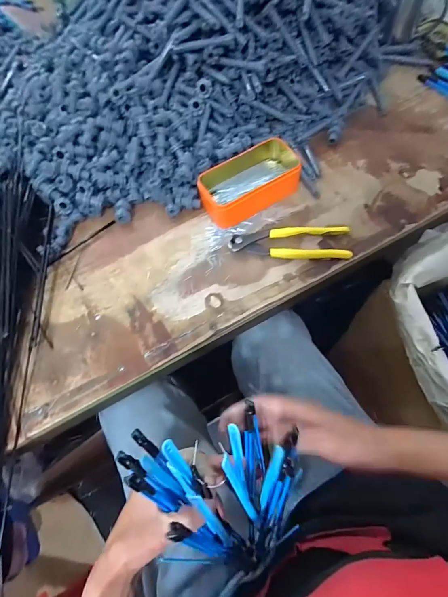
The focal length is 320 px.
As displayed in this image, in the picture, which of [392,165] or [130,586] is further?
[392,165]

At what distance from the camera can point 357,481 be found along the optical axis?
0.42 meters

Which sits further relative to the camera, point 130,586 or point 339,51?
point 339,51

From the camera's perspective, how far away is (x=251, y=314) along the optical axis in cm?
42.0

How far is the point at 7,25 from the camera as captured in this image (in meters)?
0.71

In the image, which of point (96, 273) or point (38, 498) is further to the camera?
point (38, 498)

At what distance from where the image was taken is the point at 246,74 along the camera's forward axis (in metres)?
0.48

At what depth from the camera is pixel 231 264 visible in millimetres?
448

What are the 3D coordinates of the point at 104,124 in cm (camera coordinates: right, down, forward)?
(-17.7, -25.8, 46.8)

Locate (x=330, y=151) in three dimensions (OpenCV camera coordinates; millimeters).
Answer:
(172, -239, 512)

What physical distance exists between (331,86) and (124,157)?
0.35m

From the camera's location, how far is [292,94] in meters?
0.51

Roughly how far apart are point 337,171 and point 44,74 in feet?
1.76

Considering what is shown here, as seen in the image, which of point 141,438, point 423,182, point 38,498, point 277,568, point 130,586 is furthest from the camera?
point 38,498

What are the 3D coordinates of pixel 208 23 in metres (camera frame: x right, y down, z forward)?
(-0.021, -0.387, 0.444)

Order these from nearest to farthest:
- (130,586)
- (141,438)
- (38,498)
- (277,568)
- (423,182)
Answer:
(141,438) < (130,586) < (277,568) < (423,182) < (38,498)

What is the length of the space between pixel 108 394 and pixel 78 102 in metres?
0.43

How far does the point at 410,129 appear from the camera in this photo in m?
0.52

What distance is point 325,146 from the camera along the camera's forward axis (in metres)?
0.52

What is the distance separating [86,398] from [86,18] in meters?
0.60

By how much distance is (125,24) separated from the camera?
48.6cm

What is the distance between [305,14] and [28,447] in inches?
26.82

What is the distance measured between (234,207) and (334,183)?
0.535 feet
